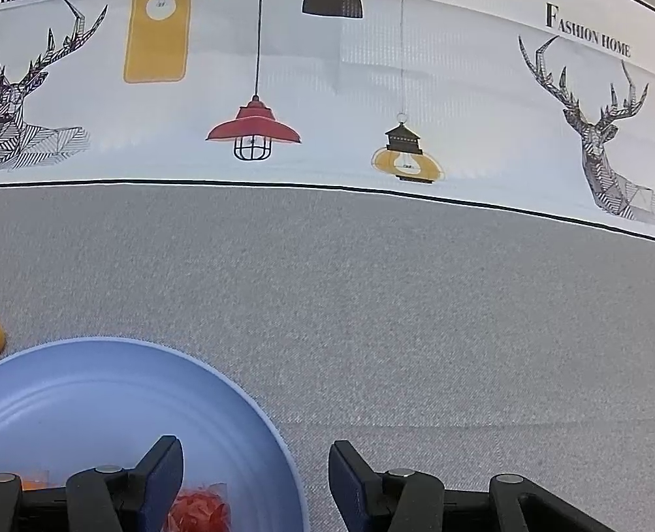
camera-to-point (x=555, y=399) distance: 27.9 centimetres
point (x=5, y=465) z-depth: 19.0 centimetres
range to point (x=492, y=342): 30.6 centimetres
